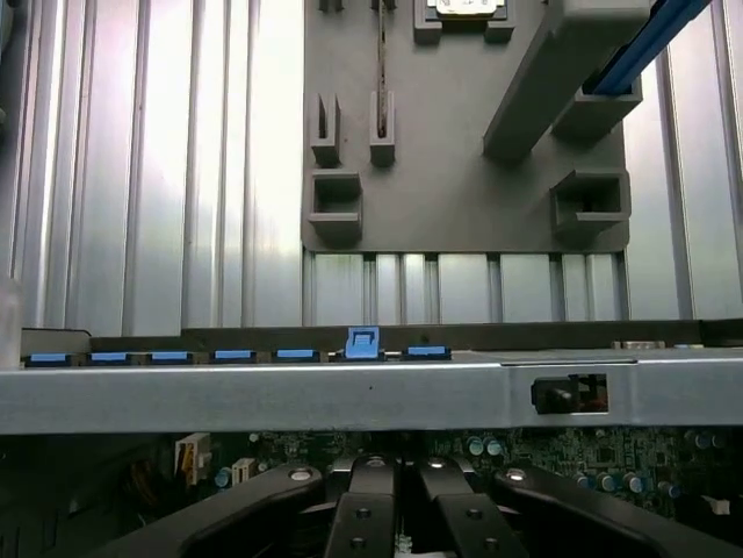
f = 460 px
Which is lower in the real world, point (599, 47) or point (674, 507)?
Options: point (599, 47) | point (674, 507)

point (674, 507)

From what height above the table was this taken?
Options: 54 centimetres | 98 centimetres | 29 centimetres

29 centimetres

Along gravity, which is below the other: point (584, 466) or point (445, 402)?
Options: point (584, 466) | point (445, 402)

point (584, 466)

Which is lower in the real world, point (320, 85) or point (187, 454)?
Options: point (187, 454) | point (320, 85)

point (320, 85)

